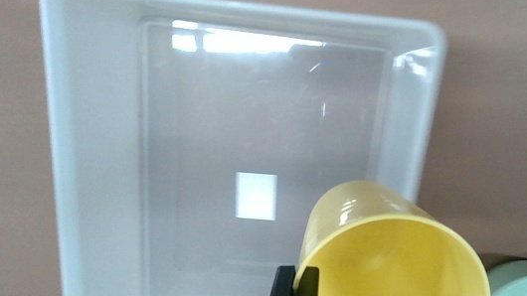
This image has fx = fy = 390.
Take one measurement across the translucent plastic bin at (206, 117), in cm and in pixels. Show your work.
Real size ≈ 26.1 cm
Edges: (54, 174), (426, 145)
Apparent size = √((426 - 54)² + (174 - 145)²) = 373 px
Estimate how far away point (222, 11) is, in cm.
25.2
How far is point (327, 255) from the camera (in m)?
0.24
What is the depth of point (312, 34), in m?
0.33
